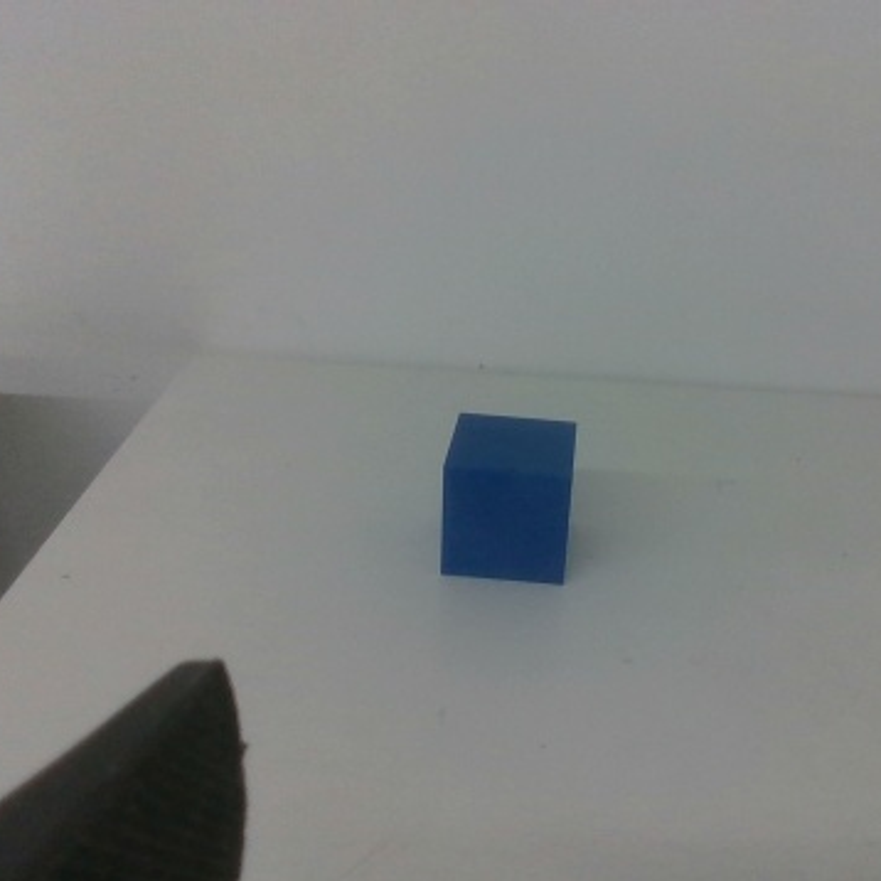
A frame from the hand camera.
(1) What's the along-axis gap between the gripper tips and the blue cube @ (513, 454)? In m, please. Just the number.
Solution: 0.315
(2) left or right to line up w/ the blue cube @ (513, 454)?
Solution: left
